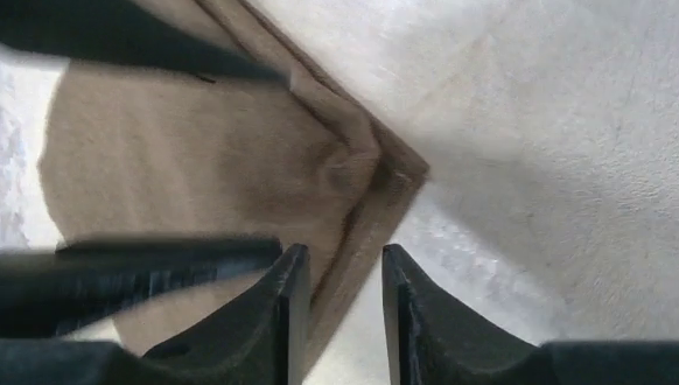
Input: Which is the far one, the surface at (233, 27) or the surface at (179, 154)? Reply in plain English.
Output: The surface at (179, 154).
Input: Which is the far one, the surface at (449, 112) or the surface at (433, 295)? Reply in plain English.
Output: The surface at (449, 112).
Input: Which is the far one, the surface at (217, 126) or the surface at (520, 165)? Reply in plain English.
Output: The surface at (217, 126).
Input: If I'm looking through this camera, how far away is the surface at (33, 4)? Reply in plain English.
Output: Around 9.0 cm.
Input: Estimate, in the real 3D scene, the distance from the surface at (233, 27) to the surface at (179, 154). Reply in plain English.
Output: 7.6 cm
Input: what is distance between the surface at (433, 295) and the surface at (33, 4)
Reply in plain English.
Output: It comes to 9.1 cm.
